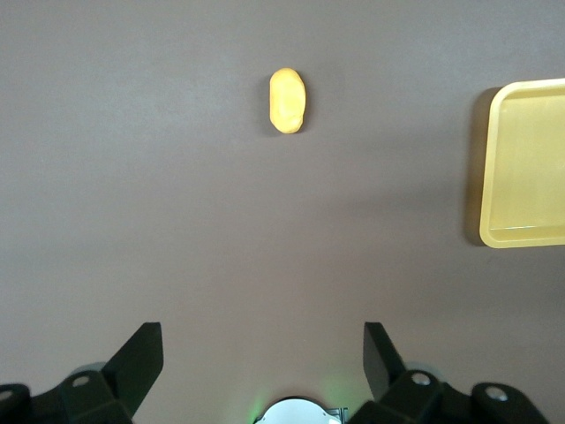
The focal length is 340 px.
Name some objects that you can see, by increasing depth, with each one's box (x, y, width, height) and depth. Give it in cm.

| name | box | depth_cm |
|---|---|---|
| yellow oval object | [270, 68, 35, 65] | 46.9 |
| yellow plastic tray | [480, 79, 85, 169] | 56.1 |

